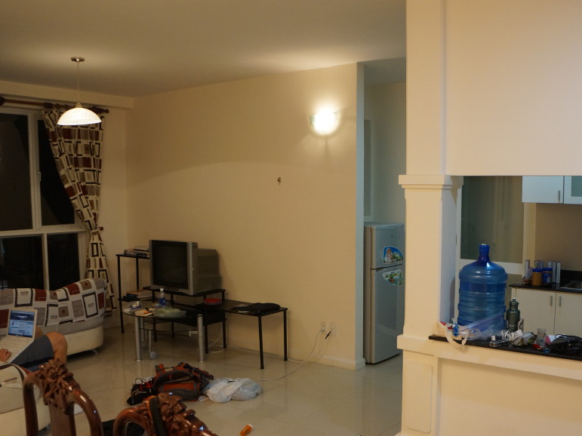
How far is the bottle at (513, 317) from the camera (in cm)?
327.8
